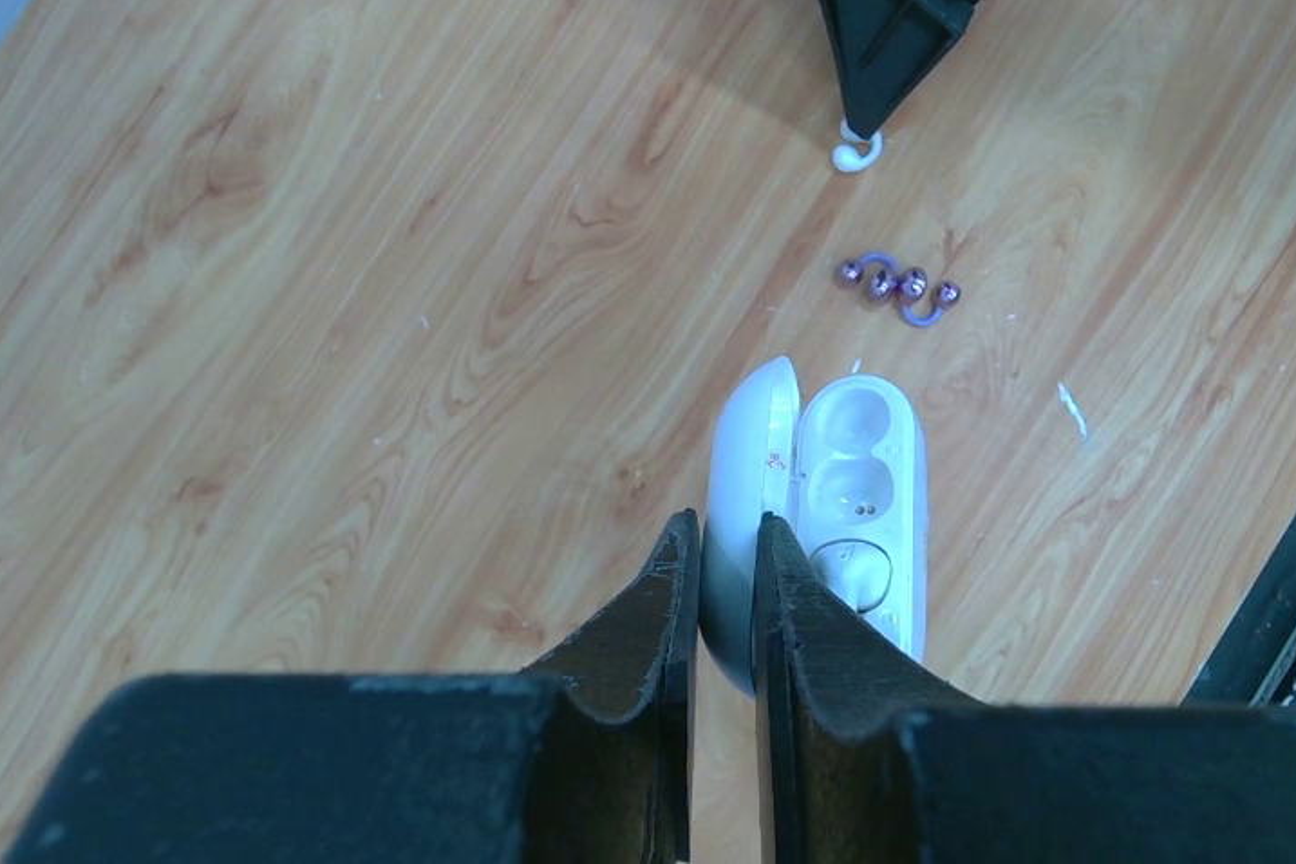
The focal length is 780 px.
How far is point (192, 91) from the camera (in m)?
0.42
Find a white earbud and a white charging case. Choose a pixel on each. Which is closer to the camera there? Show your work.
White earbud: at (850, 159), depth ≈ 39.0 cm
White charging case: at (823, 467), depth ≈ 15.4 cm
Compare the depths: 15.4 < 39.0
Closer to the camera: white charging case
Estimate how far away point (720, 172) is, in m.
0.40
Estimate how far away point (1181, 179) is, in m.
0.38
